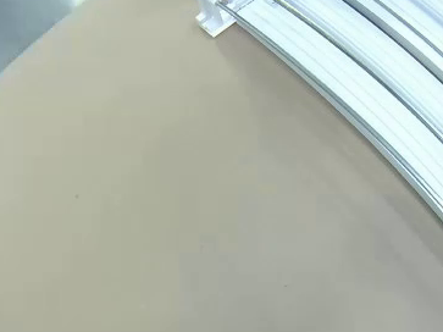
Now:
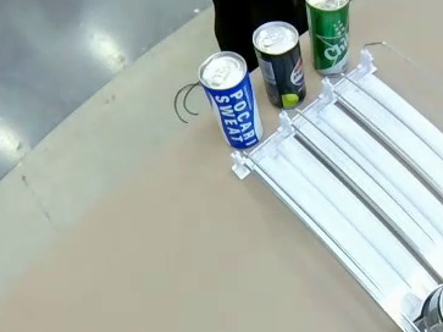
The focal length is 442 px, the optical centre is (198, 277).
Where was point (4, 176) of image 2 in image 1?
out of view
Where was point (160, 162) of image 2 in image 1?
[79, 27]
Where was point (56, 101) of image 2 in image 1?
[13, 37]
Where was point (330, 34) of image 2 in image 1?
out of view
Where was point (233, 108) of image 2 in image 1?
out of view
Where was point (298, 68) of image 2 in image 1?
out of view
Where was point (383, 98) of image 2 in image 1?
out of view
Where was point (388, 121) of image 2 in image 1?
out of view
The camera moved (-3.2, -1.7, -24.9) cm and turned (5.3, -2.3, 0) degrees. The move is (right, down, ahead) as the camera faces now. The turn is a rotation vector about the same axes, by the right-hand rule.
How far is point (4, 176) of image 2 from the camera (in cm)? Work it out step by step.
Same point in image 1: out of view, so can't triangulate
Depth ~ 180.8 cm
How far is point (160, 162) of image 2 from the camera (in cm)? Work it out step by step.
Same point in image 1: (79, 27)
Lens distortion: too large to triangulate
Depth ~ 57.3 cm
